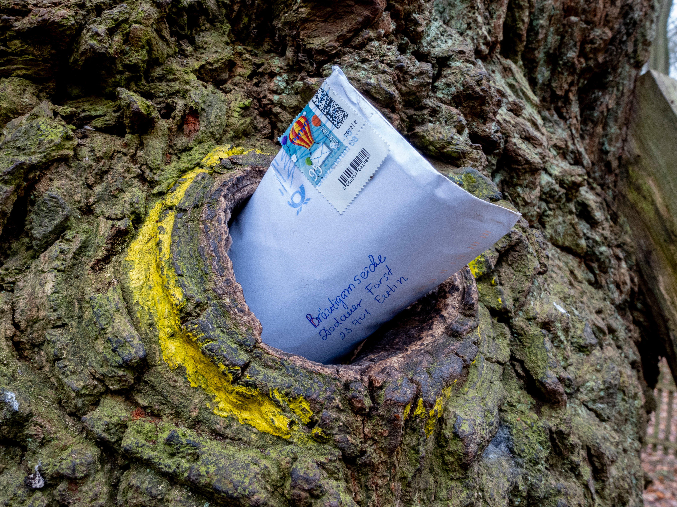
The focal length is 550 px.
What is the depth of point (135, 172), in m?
0.385
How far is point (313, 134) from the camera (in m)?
0.330
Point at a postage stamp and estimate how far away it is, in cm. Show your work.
Pixel: (331, 149)
Opposite edges: (314, 93), (348, 205)
Span in pixels = √((348 - 314)² + (205 - 93)²) = 117 px
Actual span ≈ 6.8 cm
Depth = focal length × actual span / span in pixels = 550 × 6.8 / 117 = 32.0 cm
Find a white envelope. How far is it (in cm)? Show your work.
Pixel: (357, 242)
Opposite edges: (249, 305), (445, 177)
Span in pixels = √((445 - 249)² + (305 - 177)²) = 234 px
Actual span ≈ 14.0 cm
Depth = focal length × actual span / span in pixels = 550 × 14.0 / 234 = 32.9 cm
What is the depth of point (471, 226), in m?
0.294
